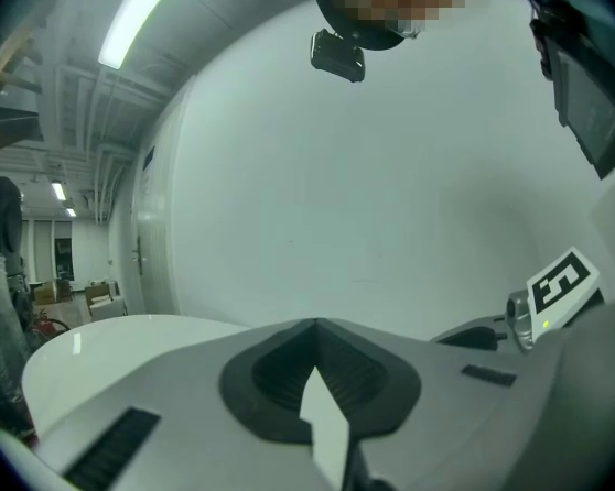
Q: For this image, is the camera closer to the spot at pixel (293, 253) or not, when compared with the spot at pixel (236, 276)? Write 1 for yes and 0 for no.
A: 1
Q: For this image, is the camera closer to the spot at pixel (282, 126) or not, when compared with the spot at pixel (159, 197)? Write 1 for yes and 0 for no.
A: 1
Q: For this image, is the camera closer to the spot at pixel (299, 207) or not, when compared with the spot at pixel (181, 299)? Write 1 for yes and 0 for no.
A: 1
